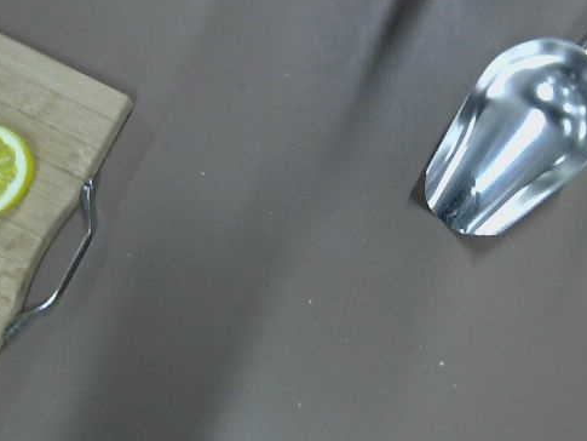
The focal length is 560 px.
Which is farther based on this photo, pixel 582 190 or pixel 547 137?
pixel 582 190

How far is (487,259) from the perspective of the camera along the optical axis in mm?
400

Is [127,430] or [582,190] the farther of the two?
[582,190]

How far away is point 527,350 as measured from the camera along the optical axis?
1.287 ft

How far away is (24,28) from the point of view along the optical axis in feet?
1.345

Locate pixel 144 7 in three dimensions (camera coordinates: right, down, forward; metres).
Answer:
(-0.110, -0.157, 0.416)

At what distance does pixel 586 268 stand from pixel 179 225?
0.971 feet

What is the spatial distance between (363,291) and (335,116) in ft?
0.422

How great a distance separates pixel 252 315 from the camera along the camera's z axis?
1.273 feet

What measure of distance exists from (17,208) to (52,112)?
0.069 meters

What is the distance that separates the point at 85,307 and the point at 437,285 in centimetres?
24.3

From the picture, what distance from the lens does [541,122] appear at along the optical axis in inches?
15.00

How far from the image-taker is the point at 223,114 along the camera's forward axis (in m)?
0.407

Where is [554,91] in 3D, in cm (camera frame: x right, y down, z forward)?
(18.2, -9.0, 38.0)

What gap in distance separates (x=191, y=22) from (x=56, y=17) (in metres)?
0.097

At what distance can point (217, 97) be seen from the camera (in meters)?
0.408

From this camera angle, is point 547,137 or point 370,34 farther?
point 370,34

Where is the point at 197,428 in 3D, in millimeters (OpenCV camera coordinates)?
(-63, 137, 377)

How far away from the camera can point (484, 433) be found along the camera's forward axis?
384mm

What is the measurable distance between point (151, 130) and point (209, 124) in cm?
4.1

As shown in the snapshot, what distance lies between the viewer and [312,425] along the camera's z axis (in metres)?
0.380
